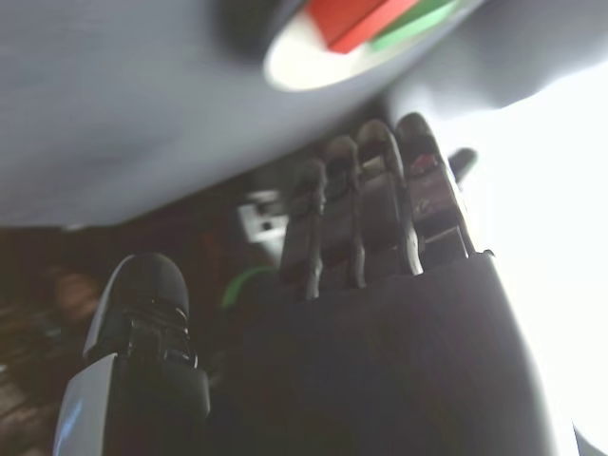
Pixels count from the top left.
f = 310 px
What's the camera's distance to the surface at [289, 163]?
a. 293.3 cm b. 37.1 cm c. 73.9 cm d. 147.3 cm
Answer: c
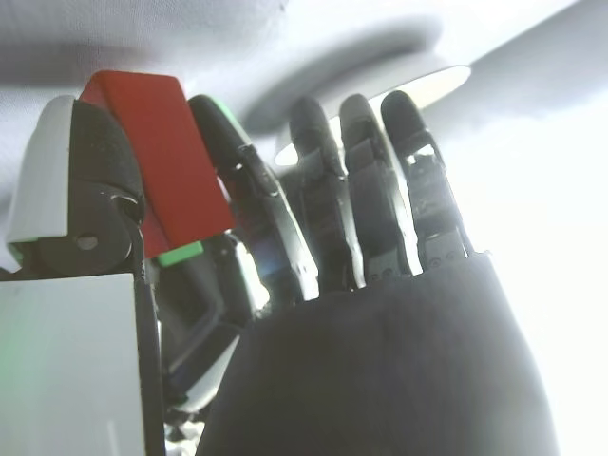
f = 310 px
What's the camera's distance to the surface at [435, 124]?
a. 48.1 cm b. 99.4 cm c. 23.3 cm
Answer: a
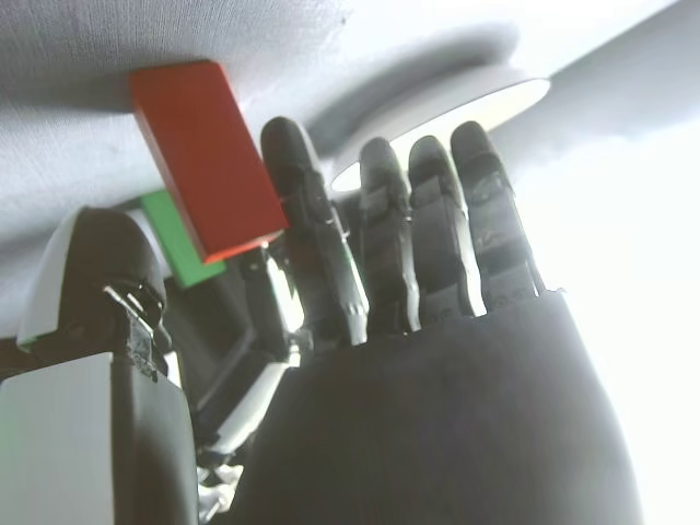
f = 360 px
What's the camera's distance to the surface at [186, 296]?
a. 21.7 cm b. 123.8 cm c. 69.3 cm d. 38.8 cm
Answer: c
